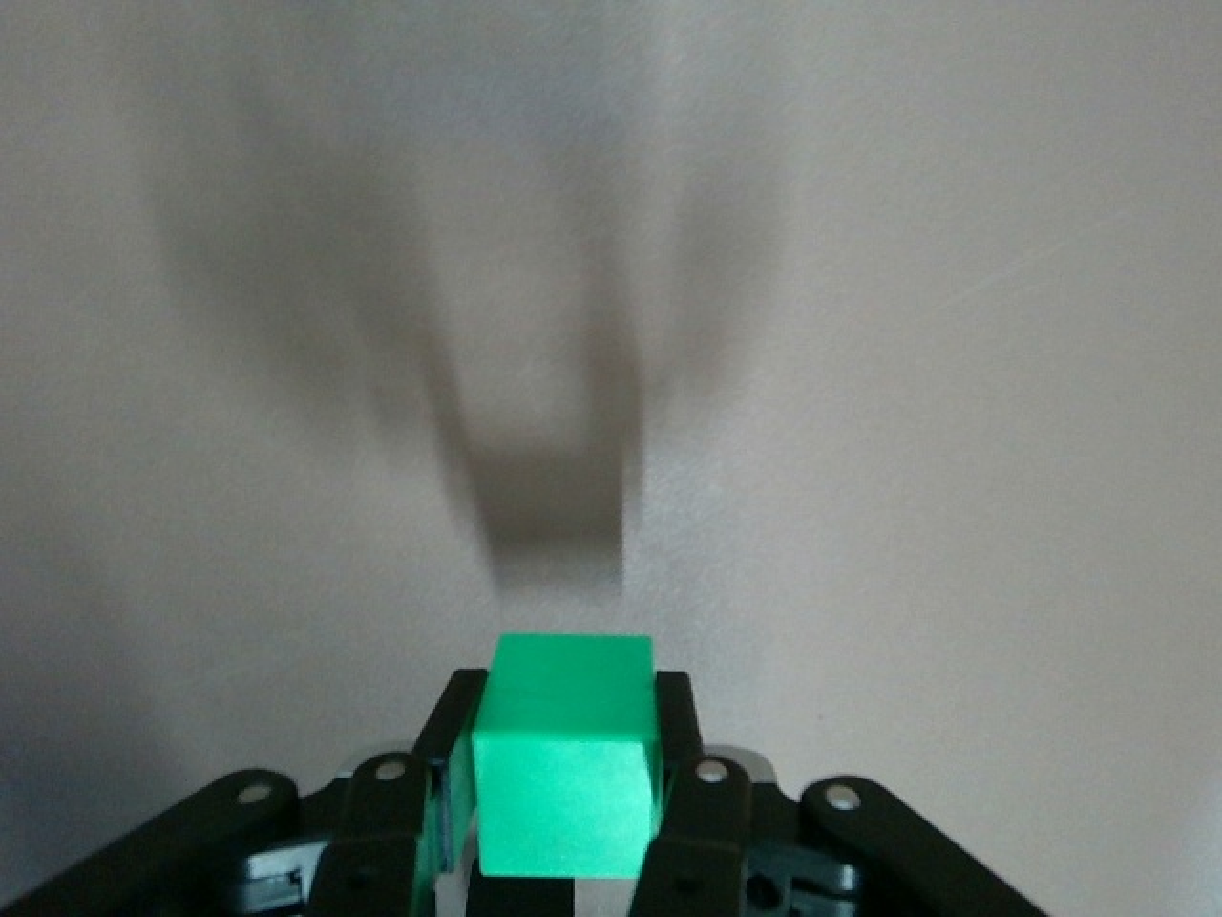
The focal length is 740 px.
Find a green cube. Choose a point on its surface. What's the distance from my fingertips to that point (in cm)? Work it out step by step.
Where the fingertips would meet: at (570, 746), depth ≈ 16.4 cm
Green cube: at (566, 725), depth ≈ 12.9 cm
Forward = object depth - fingertip depth = 12.9 - 16.4 = -3.5 cm
Right of the fingertips ≈ 0.1 cm
Down from the fingertips ≈ -1.7 cm
Total distance = √(forward² + right² + down²) = √((-3.5)² + 0.1² + (-1.7)²) = 3.9 cm
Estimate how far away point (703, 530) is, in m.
0.21
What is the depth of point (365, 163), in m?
0.17
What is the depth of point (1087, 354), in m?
0.19
